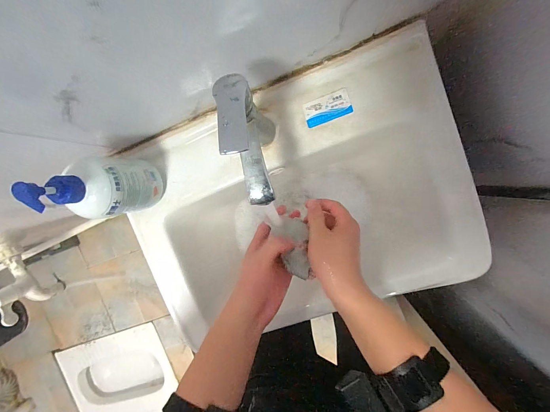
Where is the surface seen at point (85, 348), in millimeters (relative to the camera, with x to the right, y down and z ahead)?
(-837, 628, 1187)

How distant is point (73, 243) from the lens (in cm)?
114.4

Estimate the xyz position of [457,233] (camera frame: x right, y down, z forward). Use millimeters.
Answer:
(258, 40, 381)

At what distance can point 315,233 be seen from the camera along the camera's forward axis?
34.1cm

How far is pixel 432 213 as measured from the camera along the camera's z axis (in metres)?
0.398

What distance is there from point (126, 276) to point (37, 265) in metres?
0.347

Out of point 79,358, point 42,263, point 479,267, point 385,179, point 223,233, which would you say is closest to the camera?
point 479,267

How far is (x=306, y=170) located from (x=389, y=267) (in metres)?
0.214

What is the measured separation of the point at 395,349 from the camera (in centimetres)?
26.4

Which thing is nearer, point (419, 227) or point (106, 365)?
point (419, 227)

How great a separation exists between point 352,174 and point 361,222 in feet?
0.283

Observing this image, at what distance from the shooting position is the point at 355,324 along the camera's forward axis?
289 millimetres

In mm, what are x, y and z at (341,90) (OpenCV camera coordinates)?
(92, -162, 375)

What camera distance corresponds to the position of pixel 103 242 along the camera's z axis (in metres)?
1.054

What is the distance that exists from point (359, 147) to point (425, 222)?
0.161 m

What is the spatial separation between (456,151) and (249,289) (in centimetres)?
33.2

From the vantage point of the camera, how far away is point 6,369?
3.846ft

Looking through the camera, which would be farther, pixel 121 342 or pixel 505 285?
pixel 121 342

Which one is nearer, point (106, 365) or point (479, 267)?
point (479, 267)

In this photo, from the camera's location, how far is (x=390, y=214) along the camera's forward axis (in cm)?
44.1

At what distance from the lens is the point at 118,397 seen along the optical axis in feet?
4.195

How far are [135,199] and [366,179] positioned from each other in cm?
36.4

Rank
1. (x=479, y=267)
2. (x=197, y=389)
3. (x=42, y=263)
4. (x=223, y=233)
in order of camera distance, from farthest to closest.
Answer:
(x=42, y=263)
(x=223, y=233)
(x=479, y=267)
(x=197, y=389)
